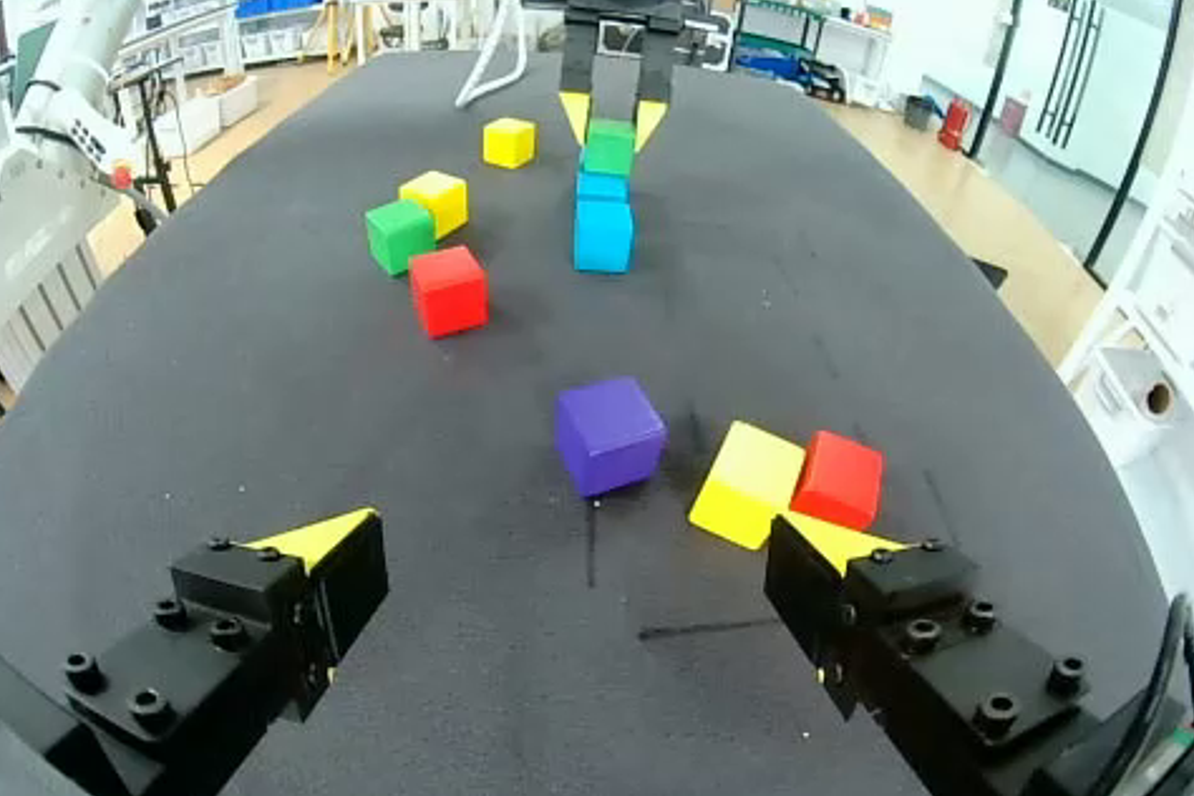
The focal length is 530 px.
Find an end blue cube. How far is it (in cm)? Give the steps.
Location: (605, 222)
Edges: (604, 200), (604, 270)
Span in the image = 270 − 200 = 70 px
True span ≈ 4.1 cm
Distance = focal length × true span ÷ span in the image = 530 × 4.1 ÷ 70 = 31.0 cm
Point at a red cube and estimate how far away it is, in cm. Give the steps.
Location: (447, 280)
Edges: (441, 250), (458, 331)
Span in the image = √((458 − 441)² + (331 − 250)²) = 83 px
True span ≈ 4.0 cm
Distance = focal length × true span ÷ span in the image = 530 × 4.0 ÷ 83 = 25.5 cm
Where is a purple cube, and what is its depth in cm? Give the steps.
Location: (610, 426)
Edges: (594, 384), (626, 482)
Span in the image = √((626 − 594)² + (482 − 384)²) = 103 px
True span ≈ 3.8 cm
Distance = focal length × true span ÷ span in the image = 530 × 3.8 ÷ 103 = 19.6 cm
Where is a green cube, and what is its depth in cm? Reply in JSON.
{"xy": [396, 225], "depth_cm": 26.9}
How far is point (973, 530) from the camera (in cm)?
18.5
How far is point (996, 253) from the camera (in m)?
2.152
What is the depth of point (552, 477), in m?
0.198
